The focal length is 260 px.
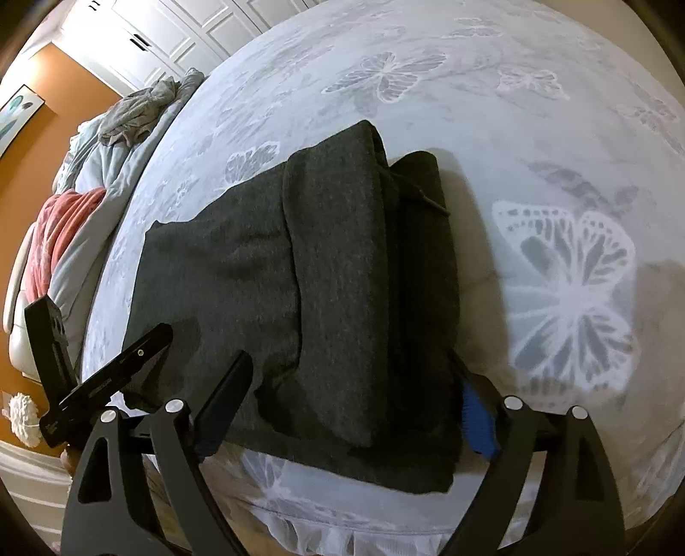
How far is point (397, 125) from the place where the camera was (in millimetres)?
172

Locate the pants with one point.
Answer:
(299, 278)

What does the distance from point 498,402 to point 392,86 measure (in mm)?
257

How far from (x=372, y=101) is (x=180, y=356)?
0.861ft

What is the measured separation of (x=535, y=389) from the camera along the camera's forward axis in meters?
0.084

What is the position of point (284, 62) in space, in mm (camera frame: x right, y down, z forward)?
(-113, -436, 380)

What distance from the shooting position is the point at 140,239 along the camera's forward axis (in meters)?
0.359

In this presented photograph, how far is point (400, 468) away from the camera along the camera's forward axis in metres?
0.091

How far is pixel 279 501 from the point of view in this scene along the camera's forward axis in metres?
0.126

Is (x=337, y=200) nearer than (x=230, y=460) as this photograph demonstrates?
Yes

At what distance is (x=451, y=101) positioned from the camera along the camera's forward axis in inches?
6.23

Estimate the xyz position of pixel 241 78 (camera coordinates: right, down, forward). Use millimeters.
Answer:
(-254, -512, 484)

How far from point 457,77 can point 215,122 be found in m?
0.426

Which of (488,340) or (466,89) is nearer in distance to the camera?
(488,340)

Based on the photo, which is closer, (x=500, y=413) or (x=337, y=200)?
(x=500, y=413)

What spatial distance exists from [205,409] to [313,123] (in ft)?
0.811

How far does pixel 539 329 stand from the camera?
0.092 meters

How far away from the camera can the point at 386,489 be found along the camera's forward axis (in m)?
0.103
